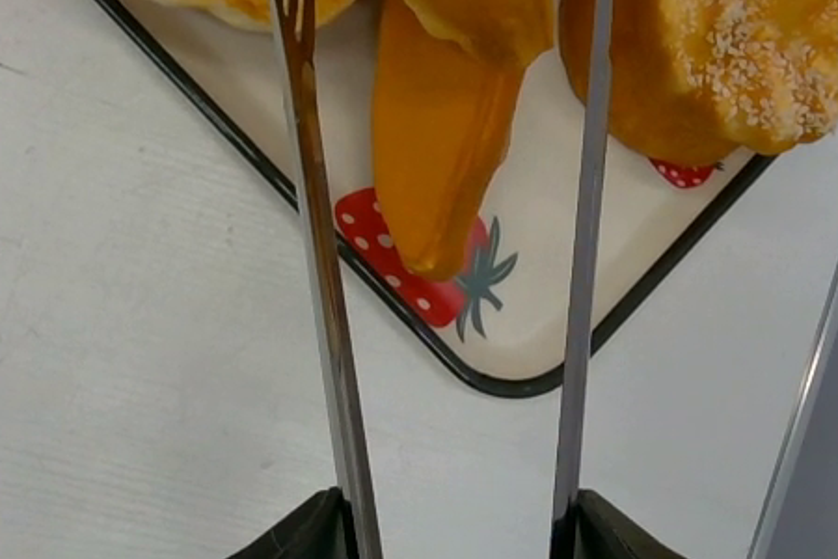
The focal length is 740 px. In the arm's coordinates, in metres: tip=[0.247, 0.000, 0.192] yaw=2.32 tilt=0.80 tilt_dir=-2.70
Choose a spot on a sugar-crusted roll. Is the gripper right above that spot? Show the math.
Sugar-crusted roll: at (745, 38)
Where the gripper would land: (335, 384)
Offset right in the image ≈ 0.142 m
Offset up in the image ≈ 0.134 m
Image right, in the arm's axes = (cos(yaw), sin(yaw)) = (cos(2.32), sin(2.32)) = (-0.681, 0.732)
Image up, in the arm's axes = (-sin(yaw), cos(yaw)) = (-0.732, -0.681)
Move = offset right × image right + offset up × image up = 0.142 × (-0.681, 0.732) + 0.134 × (-0.732, -0.681) = (-0.195, 0.013) m
Target = tip + move = (0.247, 0.000) + (-0.195, 0.013) = (0.052, 0.013) m
Length of the move = √((-0.195)² + 0.013²) = 0.195 m
Lined up (within 0.02 m)? 0.195 ≥ 0.02, so no
